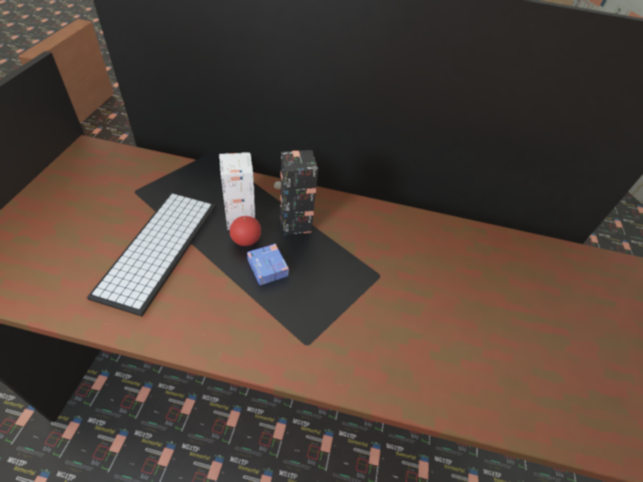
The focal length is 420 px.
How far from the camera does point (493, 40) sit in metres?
1.064

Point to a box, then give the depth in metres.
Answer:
(268,264), 0.971 metres

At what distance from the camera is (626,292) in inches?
41.43

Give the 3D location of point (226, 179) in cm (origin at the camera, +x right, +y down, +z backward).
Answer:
(-21.7, -14.0, -94.6)

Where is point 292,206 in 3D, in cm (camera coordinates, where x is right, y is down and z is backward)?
(-7.1, -8.3, -100.5)

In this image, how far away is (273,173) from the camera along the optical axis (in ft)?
5.104

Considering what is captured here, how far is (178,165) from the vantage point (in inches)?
47.97

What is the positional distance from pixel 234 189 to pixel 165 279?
0.845 ft

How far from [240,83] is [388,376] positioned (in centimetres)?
98.4

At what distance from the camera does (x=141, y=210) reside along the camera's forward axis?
1091mm

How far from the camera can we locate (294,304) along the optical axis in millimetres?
943

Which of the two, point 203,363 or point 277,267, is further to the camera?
point 277,267

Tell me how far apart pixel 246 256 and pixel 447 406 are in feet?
1.827

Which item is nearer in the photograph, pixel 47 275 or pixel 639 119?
pixel 47 275

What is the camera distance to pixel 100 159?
120.6 centimetres

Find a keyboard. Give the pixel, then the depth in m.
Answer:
[152,255], 0.976 m

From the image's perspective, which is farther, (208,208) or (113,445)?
(113,445)

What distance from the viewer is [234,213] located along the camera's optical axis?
103.1 cm

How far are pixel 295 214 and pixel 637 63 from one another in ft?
3.044
